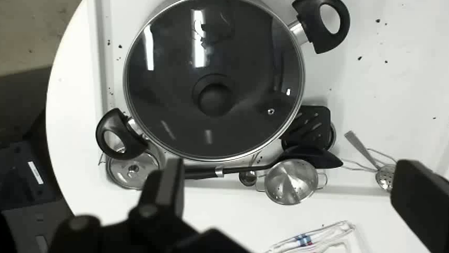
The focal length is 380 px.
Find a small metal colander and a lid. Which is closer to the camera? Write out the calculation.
Small metal colander: pixel (290, 182), depth ~ 68.0 cm
Lid: pixel (215, 55), depth ~ 51.4 cm
Depths: 51.4 < 68.0
Closer: lid
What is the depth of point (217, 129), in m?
0.57
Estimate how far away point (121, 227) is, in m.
0.12
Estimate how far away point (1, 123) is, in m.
1.06
